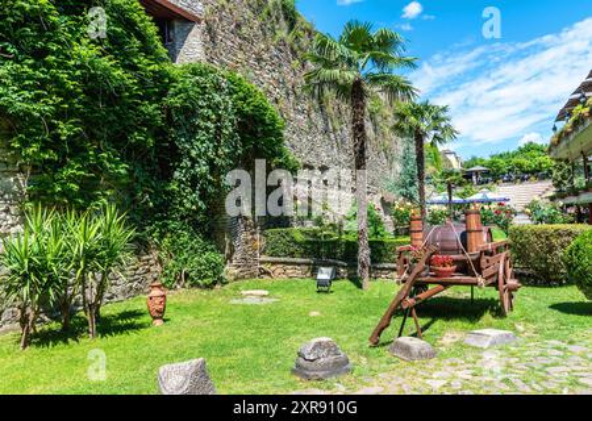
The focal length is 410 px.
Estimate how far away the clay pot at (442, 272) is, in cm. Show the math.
Edge pixels: (433, 271), (455, 271)
True size: about 33.2 cm
Apparent size = 455 - 433 = 22 px
Depth = focal length * true size / apparent size = 410 * 33.2 / 22 = 618.7 cm
